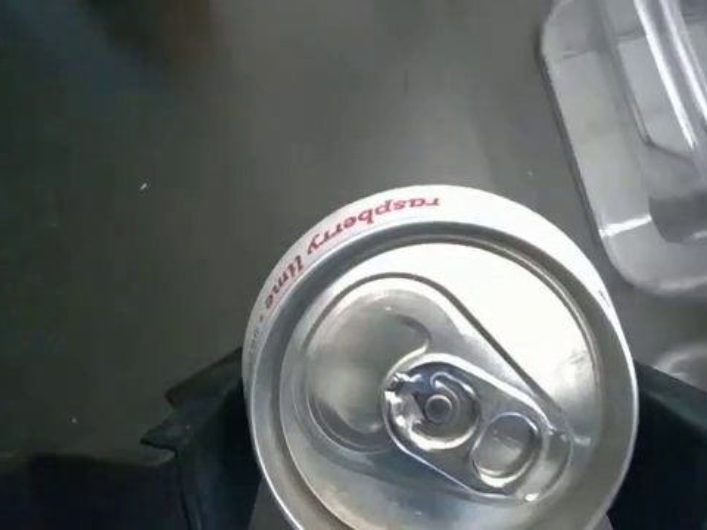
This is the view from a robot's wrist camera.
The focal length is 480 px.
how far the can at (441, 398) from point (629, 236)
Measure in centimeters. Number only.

16.9

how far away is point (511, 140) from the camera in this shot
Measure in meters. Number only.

0.214

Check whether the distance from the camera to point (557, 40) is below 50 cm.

yes

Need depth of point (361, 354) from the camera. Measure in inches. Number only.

3.0

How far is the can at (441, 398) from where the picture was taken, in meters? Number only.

0.073

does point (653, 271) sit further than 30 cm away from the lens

no

